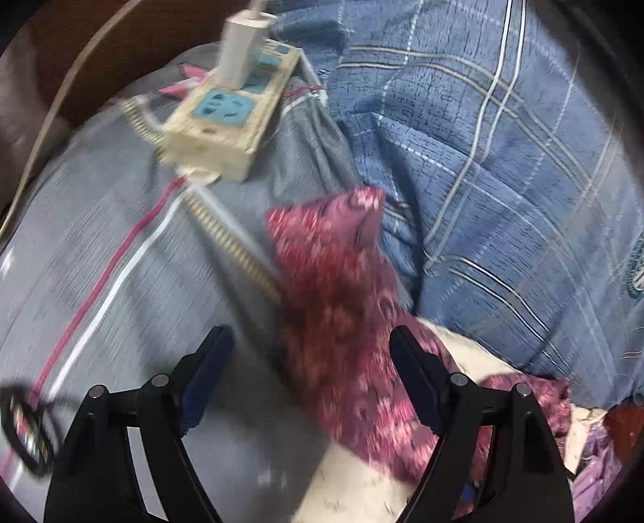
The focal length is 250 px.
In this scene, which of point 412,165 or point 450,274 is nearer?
point 412,165

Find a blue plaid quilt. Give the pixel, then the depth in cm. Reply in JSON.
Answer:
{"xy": [503, 161], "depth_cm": 13.3}

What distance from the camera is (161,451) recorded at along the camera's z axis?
0.134ft

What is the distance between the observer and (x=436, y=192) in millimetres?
167

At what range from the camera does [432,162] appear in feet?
0.506

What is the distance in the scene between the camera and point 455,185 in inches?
6.24

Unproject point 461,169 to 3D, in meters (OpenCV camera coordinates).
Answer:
(0.109, -0.070, 0.148)

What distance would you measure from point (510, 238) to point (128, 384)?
0.959 ft

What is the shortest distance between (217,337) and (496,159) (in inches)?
8.19

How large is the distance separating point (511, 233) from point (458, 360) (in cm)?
15.0

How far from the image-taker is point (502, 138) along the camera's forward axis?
120 mm

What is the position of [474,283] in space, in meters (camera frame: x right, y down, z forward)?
(0.162, 0.019, 0.210)

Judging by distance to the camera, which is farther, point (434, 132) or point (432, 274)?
point (432, 274)

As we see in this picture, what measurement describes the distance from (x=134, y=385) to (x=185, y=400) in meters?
0.044

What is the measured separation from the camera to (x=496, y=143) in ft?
0.409

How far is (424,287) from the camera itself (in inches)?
8.92

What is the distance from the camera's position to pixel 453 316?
239 millimetres

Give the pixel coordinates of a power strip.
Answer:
(230,117)

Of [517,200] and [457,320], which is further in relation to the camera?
[457,320]
